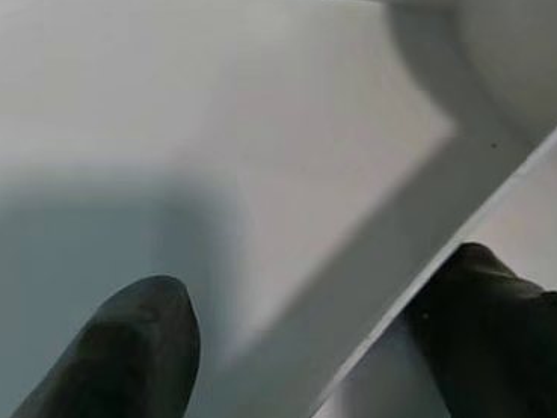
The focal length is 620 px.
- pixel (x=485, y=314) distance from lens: 8 centimeters.
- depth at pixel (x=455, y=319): 9 centimeters.
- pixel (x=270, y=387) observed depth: 11 centimeters.
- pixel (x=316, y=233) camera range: 12 centimeters.
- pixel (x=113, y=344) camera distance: 7 centimeters.
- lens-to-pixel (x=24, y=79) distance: 15 centimeters.
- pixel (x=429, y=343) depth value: 9 centimeters.
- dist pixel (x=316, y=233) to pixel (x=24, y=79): 9 centimeters.
